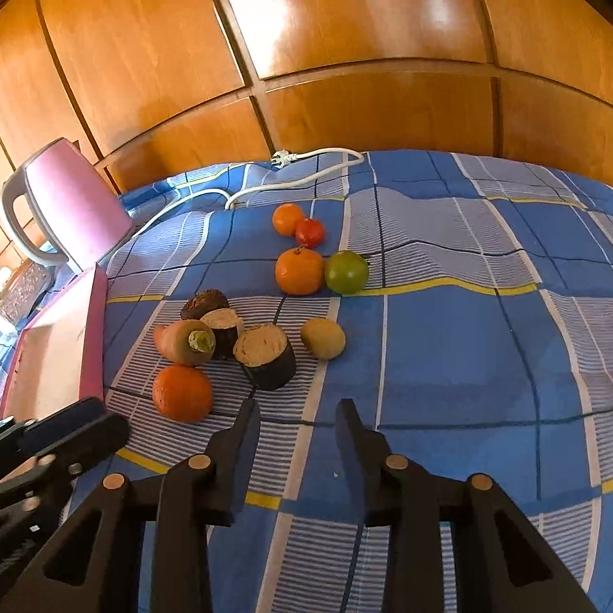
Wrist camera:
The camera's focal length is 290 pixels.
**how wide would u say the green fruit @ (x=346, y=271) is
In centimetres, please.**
3.2 centimeters

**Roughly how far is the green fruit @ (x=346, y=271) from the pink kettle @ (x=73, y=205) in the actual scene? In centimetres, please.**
42.5 centimeters

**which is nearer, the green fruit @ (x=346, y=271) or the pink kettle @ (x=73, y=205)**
The green fruit

